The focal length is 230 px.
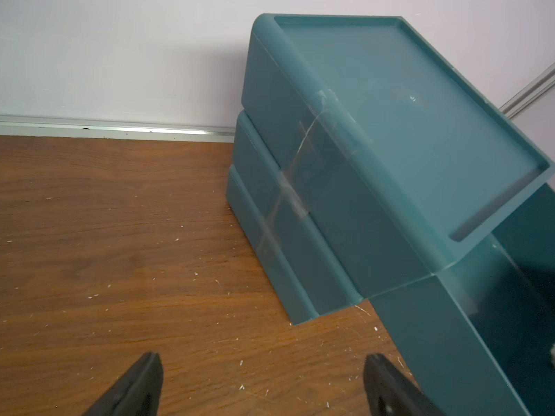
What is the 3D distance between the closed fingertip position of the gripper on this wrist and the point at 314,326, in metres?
0.244

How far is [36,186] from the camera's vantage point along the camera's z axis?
292 millimetres

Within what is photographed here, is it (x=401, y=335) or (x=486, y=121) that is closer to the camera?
(x=401, y=335)

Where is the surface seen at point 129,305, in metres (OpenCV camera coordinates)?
(-0.172, 0.106, 0.259)

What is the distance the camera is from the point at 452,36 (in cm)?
39.6

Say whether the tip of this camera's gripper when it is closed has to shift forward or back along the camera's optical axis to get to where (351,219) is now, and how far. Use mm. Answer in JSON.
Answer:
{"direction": "forward", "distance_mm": 66}

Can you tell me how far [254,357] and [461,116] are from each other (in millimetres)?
310

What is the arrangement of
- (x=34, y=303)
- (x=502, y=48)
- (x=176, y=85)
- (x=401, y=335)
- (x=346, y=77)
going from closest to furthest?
1. (x=401, y=335)
2. (x=346, y=77)
3. (x=34, y=303)
4. (x=176, y=85)
5. (x=502, y=48)

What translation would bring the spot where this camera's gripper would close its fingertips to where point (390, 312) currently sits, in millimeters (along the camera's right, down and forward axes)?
(82, 13, 69)

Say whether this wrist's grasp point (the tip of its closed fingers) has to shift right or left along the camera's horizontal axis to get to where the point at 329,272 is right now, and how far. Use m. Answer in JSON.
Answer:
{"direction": "right", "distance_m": 0.046}

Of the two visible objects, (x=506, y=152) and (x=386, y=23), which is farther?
(x=386, y=23)

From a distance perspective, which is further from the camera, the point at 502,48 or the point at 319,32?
the point at 502,48

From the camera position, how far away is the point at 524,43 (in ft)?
1.442

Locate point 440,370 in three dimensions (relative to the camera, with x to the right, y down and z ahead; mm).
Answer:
(100, 94, 144)

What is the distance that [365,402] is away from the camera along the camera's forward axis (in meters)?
0.286

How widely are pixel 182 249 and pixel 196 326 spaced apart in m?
0.095

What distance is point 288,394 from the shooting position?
265 mm

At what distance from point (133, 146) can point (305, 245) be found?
0.318 meters

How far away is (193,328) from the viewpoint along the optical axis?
26.7 cm

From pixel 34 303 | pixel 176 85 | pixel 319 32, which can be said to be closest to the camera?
pixel 319 32

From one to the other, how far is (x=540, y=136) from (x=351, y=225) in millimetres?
653

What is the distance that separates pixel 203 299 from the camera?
0.286 metres

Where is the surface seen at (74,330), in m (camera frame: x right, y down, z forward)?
(-0.217, 0.122, 0.233)

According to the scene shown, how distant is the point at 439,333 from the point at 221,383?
8.88 inches

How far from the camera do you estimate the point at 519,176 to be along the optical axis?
0.189 m

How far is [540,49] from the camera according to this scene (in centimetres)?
45.7
